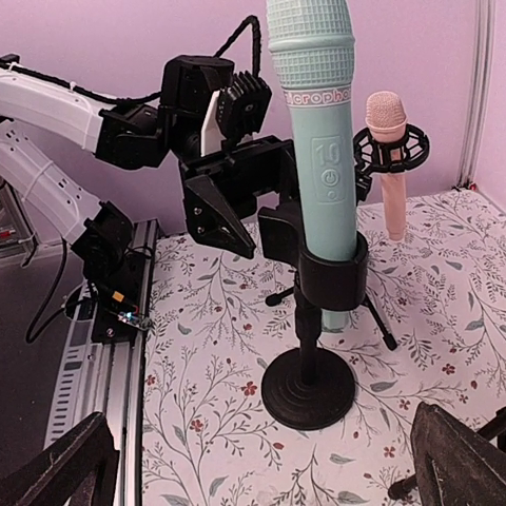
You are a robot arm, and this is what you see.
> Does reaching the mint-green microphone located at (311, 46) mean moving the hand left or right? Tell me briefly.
Looks like right.
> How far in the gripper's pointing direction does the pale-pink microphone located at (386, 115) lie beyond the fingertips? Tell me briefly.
0.325 m along the approach axis.
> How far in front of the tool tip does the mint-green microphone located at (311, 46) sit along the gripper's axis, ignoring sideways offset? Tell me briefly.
Roughly 0.114 m ahead of the tips.
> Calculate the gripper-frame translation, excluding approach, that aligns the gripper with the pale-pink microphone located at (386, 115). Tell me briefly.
About 0.139 m to the right and 0.069 m up.
